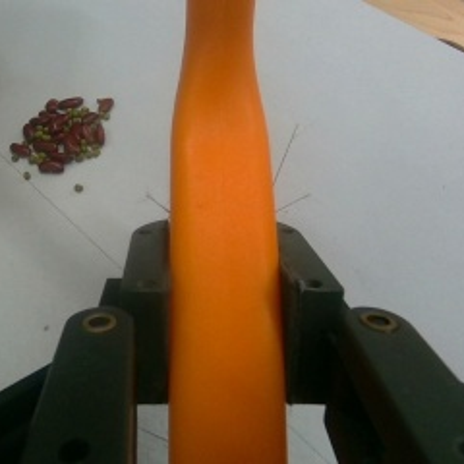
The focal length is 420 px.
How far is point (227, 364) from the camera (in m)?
0.08
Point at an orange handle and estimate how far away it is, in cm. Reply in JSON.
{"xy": [229, 426], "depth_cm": 7.5}
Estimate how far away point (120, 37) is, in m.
0.31
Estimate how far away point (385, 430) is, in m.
0.05
